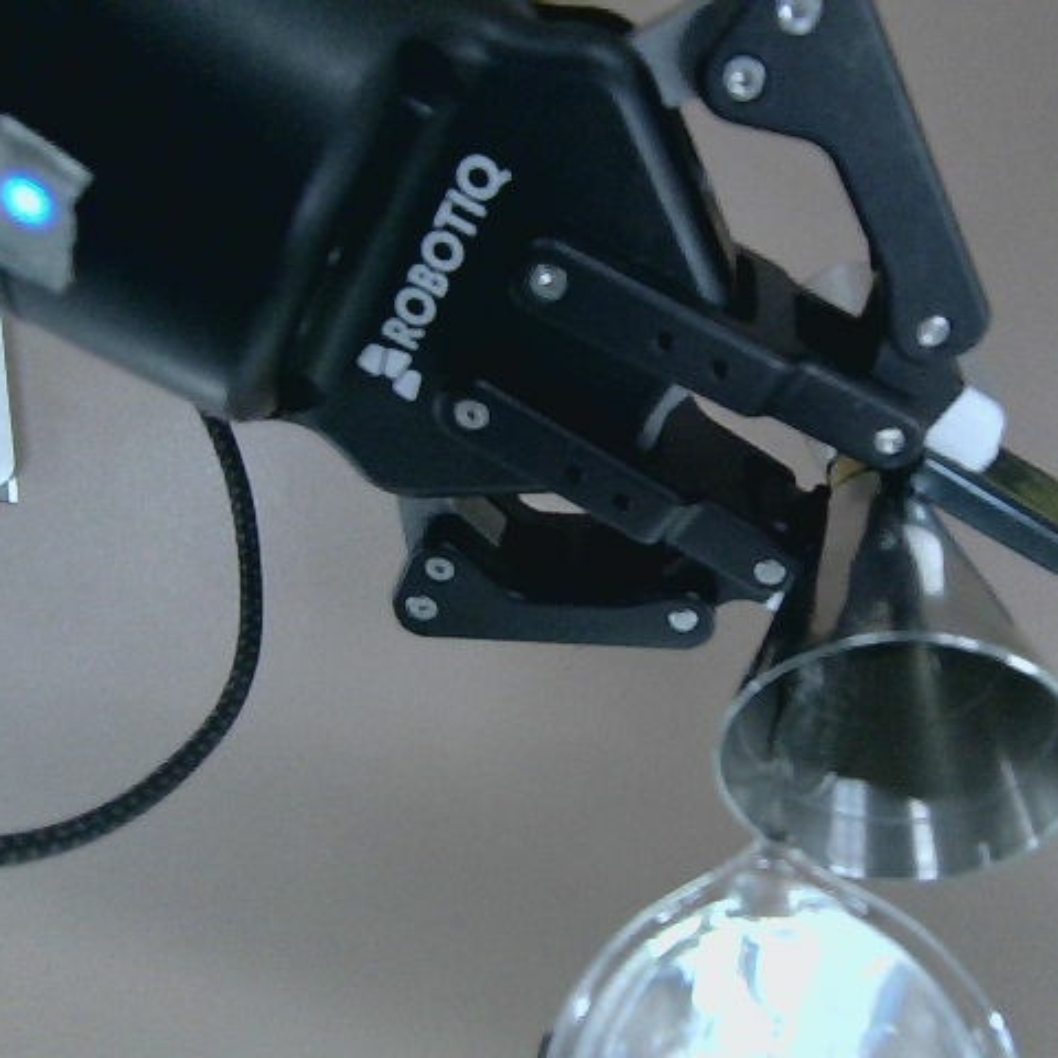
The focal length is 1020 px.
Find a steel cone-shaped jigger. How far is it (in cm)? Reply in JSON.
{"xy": [904, 743], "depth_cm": 15.6}
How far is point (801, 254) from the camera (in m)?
0.41
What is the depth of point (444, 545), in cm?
17.6
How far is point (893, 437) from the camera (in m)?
0.16
